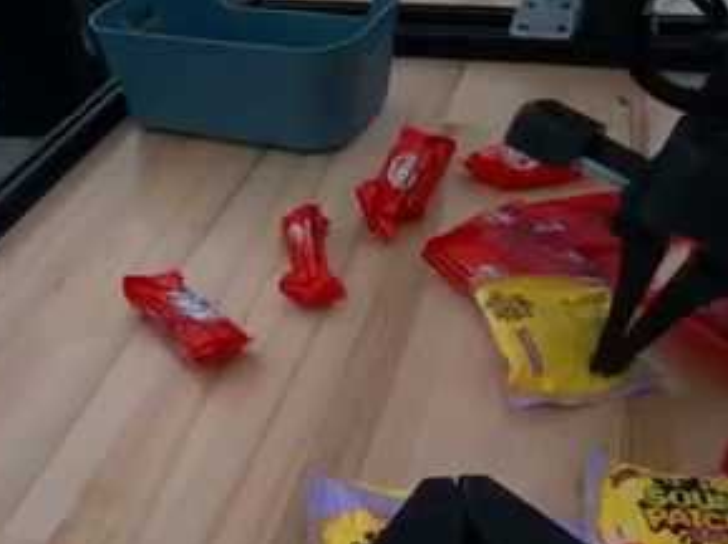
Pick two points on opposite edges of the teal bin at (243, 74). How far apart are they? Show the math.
Real size: about 20.0 cm
Opposite edges: (101, 46), (390, 72)
Size in the image = sqrt((390 - 101)^2 + (72 - 46)^2) = 290 px
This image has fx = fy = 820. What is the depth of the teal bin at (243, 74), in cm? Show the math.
Depth = focal length * real size / size in the image = 820 * 20.0 / 290 = 56.6 cm
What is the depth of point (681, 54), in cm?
64.1
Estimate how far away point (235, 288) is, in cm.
46.1
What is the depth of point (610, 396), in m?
0.38
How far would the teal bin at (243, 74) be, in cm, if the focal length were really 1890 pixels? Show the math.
Depth = focal length * real size / size in the image = 1890 * 20.0 / 290 = 130.3 cm
